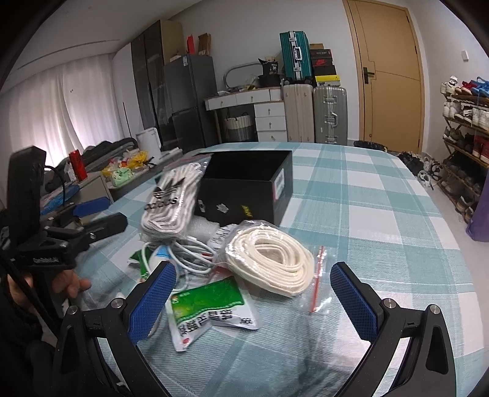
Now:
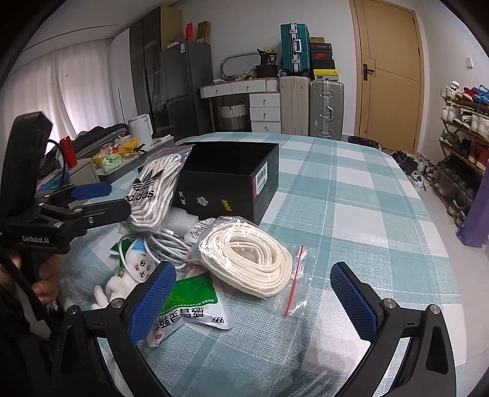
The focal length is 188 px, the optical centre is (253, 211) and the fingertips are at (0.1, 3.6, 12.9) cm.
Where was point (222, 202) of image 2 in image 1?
[242, 208]
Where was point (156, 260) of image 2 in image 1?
[183, 266]
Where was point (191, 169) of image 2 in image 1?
[211, 176]
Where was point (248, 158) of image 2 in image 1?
[265, 165]
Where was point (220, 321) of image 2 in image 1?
[249, 322]
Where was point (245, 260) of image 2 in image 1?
[270, 261]
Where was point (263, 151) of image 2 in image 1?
[278, 157]
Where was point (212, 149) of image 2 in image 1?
[229, 158]
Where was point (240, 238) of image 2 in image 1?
[265, 241]
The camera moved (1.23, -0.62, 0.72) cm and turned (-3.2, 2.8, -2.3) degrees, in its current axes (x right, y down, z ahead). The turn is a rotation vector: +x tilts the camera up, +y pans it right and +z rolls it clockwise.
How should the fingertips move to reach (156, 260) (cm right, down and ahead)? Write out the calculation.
Same point in image 1: (183, 266)
Lens distortion: too large to triangulate
Estimated depth ≈ 13.9 cm
Right of the camera ≈ -8.2 cm
Down from the camera ≈ 4.1 cm
Offset = (right, down, depth) − fingertips = (-8.2, 4.1, 13.9) − (0.1, 3.6, 12.9) = (-8.3, 0.5, 1.0) cm
Is that point where the fingertips would close? no
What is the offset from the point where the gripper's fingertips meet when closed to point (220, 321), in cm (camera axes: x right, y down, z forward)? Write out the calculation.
Same point in image 1: (249, 322)
Lens distortion: too large to triangulate
Estimated depth ≈ 12.7 cm
Right of the camera ≈ -2.6 cm
Down from the camera ≈ 8.6 cm
Offset = (right, down, depth) − fingertips = (-2.6, 8.6, 12.7) − (0.1, 3.6, 12.9) = (-2.7, 5.0, -0.2) cm
Is that point where the fingertips would close? no
